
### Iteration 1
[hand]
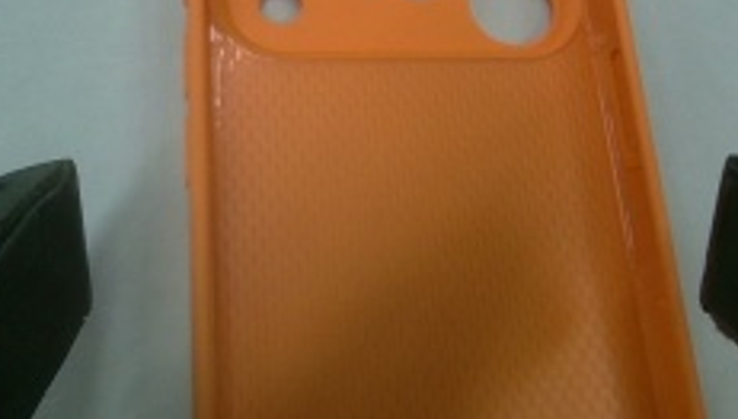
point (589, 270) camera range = 0.121 m

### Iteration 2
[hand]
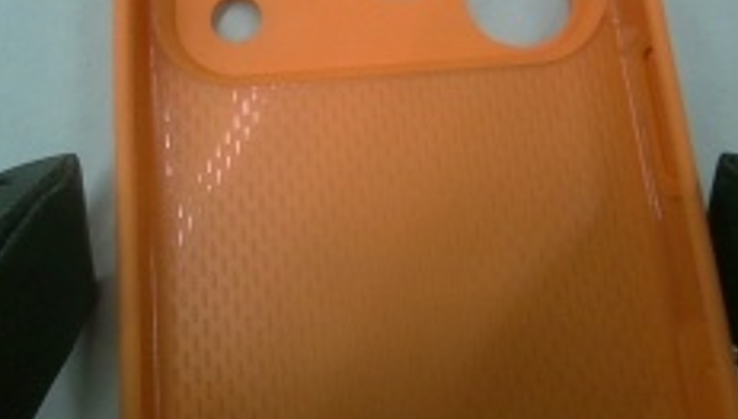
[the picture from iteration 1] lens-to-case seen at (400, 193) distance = 0.118 m
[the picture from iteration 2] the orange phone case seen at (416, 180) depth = 0.101 m
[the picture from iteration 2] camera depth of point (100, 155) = 0.101 m
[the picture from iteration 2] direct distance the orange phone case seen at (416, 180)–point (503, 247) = 0.015 m
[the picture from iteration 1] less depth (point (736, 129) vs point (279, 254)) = point (279, 254)
